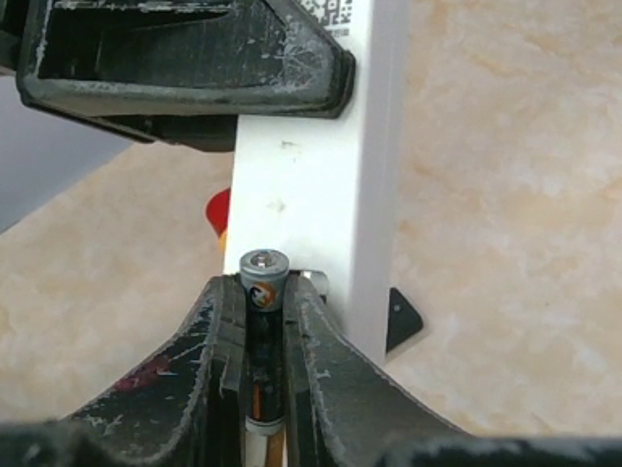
Please compare the spot at pixel (172, 70) and the spot at pixel (540, 29) and say which is nearer to the camera.
a: the spot at pixel (172, 70)
b: the spot at pixel (540, 29)
a
Tell me how far it is between the spot at pixel (142, 249) and the spot at pixel (172, 70).
a: 27.1 inches
b: 18.0 inches
b
What depth would a depth sensor at the camera report for the spot at pixel (548, 138)?
a: 48.5 inches
b: 104.4 inches
c: 22.5 inches
c
